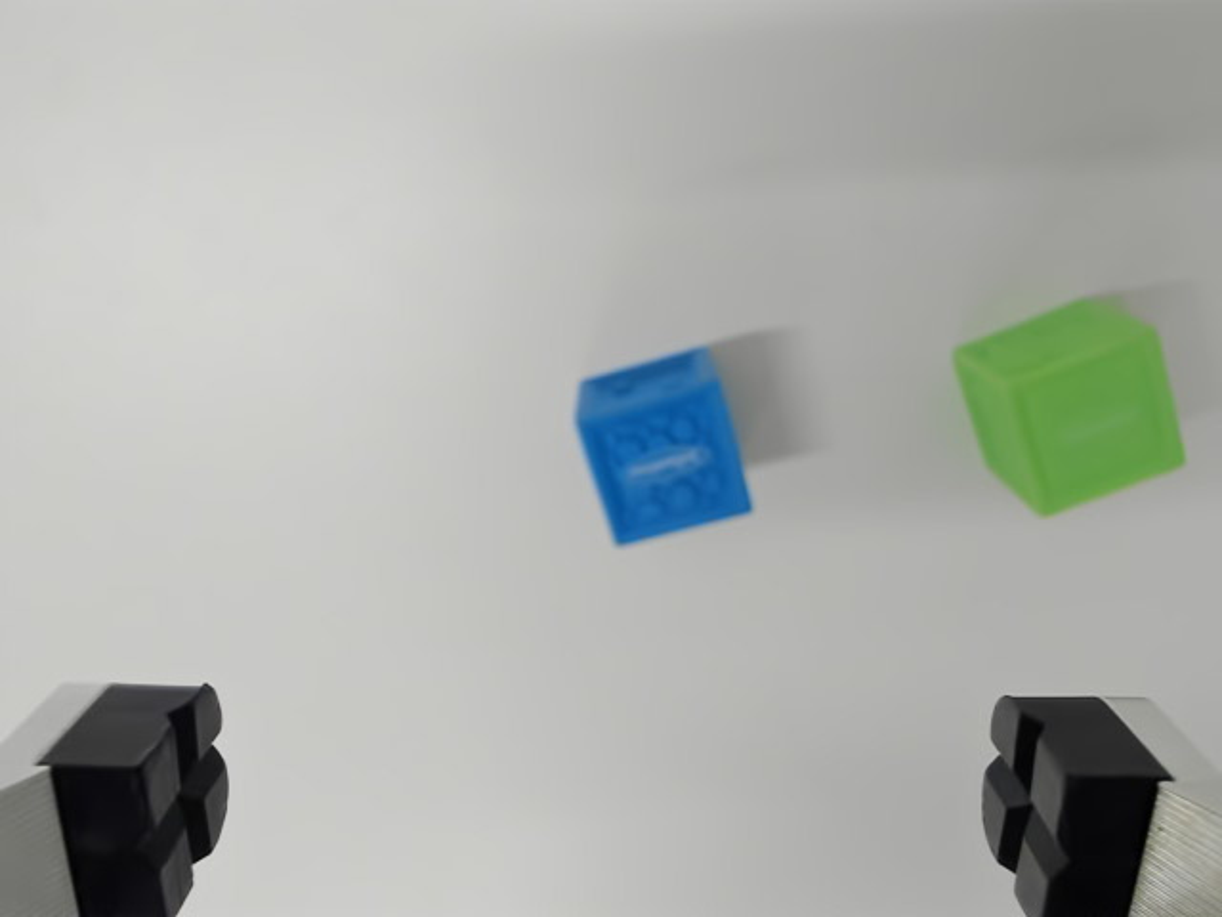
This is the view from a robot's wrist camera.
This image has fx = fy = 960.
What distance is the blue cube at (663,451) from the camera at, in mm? 350 millimeters.
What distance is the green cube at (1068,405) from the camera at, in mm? 339 millimeters.
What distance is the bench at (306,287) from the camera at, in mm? 381 millimeters.
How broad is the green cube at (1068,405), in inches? 3 inches.
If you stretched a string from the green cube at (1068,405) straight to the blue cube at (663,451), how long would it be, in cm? 14 centimeters.
